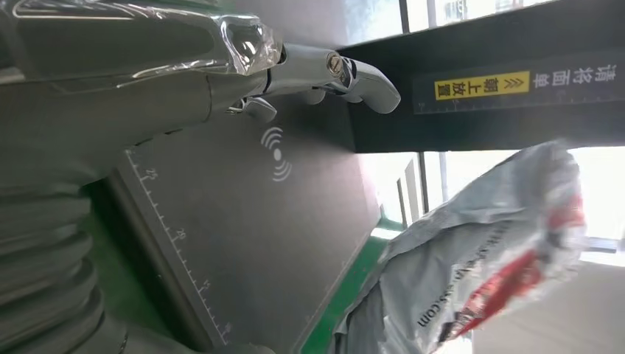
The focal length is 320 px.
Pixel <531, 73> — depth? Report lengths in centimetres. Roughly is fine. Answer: 33 cm.
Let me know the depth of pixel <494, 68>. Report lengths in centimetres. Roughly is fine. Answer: Looks like 34 cm.
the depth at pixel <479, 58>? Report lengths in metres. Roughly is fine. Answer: The depth is 0.34 m.
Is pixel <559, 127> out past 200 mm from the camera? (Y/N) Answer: Y
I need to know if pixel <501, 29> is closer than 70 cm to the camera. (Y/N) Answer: Y
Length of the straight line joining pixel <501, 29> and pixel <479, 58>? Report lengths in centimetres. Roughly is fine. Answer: It comes to 3 cm.
